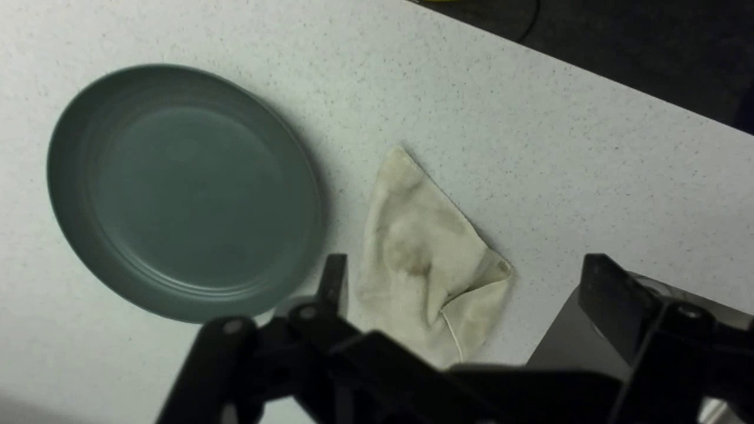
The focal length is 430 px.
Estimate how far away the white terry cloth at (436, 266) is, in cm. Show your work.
True size ≈ 15.1 cm
Edge pixels: (364, 230), (502, 299)
Size in the image = √((502 - 364)² + (299 - 230)²) = 154 px
Depth = focal length · true size / size in the image = 430 · 15.1 / 154 = 42.2 cm
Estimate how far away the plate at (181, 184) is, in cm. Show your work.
True size ≈ 25.8 cm
Edge pixels: (82, 92), (286, 296)
Size in the image = √((286 - 82)² + (296 - 92)²) = 288 px
Depth = focal length · true size / size in the image = 430 · 25.8 / 288 = 38.5 cm
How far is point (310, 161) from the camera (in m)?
0.401
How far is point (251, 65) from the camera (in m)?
0.374
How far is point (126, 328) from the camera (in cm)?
48.9
